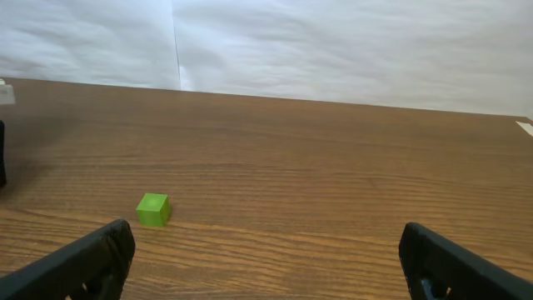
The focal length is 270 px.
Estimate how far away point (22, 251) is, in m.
0.27
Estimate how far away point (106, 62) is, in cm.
61.6
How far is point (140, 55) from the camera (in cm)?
60.2
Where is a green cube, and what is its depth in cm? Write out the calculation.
Location: (154, 207)
Opposite edges: (153, 193), (153, 226)
Size in the image = 226 - 193 = 33 px
Real size ~ 3.7 cm
Distance = focal length * real size / size in the image = 270 * 3.7 / 33 = 30.3 cm
